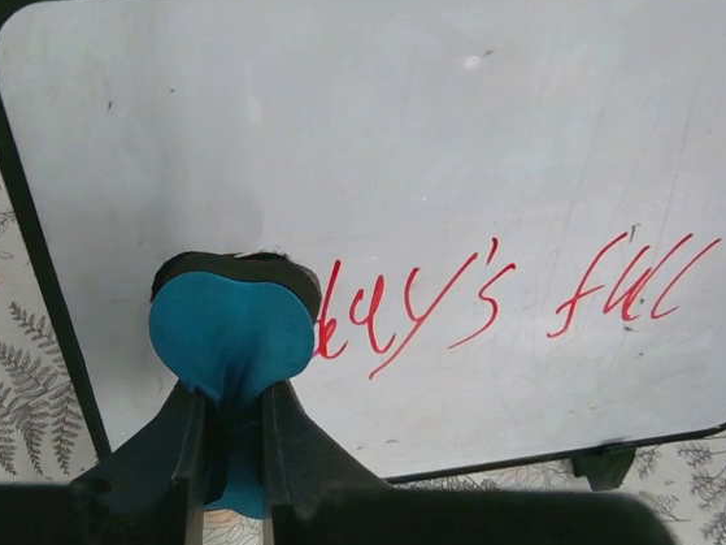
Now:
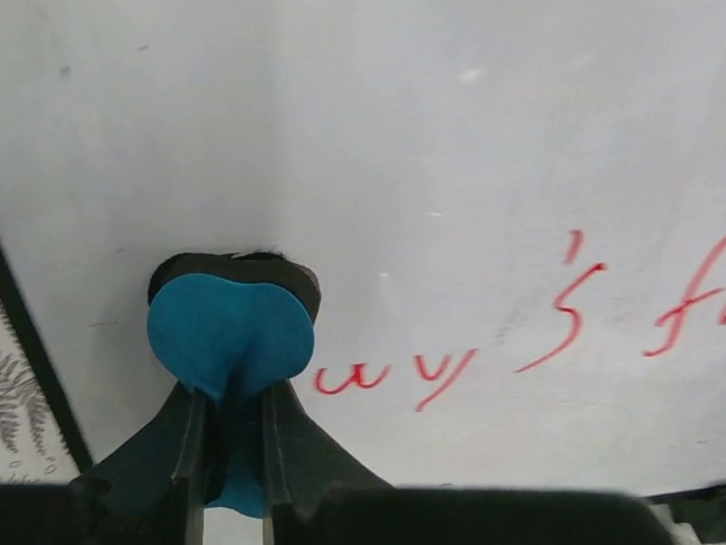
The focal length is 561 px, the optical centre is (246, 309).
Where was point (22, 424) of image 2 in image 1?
[19, 448]
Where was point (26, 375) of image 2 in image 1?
[19, 401]
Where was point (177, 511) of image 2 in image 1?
on the gripper
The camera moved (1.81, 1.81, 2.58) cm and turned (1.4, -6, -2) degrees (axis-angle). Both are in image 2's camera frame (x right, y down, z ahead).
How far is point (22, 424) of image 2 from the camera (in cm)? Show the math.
Match in image 1: (19, 448)
Lens distortion: small
With the camera's turn undone = (19, 448) rotated by (-1.4, 6, 2) degrees = (79, 451)
Shift in x = 79 - 22 = 57 px
Pixels from centre = 79 - 246 = -167 px
Depth = (focal length * move right - pixels from centre * move ahead) / shift = (561 * 1.81 - (-167) * 2.58) / 57 = (1015.41 - (-430.86)) / 57 = 1446.27 / 57 = 25.4 cm
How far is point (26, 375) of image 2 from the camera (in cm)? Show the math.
Match in image 1: (19, 401)
Lens distortion: small
With the camera's turn undone = (19, 401) rotated by (-1.4, 6, 2) degrees = (81, 405)
Shift in x = 81 - 26 = 55 px
Pixels from centre = 81 - 246 = -165 px
Depth = (focal length * move right - pixels from centre * move ahead) / shift = (561 * 1.81 - (-165) * 2.58) / 55 = (1015.41 - (-425.7)) / 55 = 1441.11 / 55 = 26.2 cm
